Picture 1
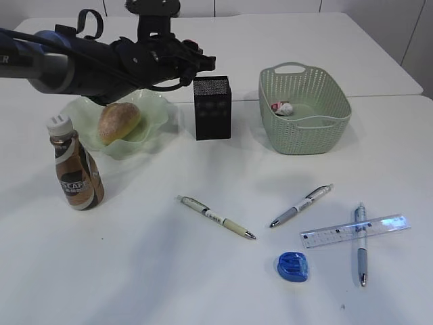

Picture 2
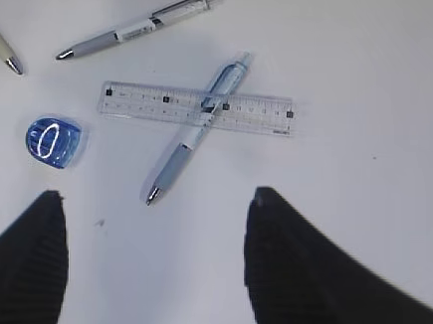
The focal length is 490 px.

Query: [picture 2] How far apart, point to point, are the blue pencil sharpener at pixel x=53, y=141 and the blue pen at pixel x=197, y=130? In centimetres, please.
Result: about 11.6 cm
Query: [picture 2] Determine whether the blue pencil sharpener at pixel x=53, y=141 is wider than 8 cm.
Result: no
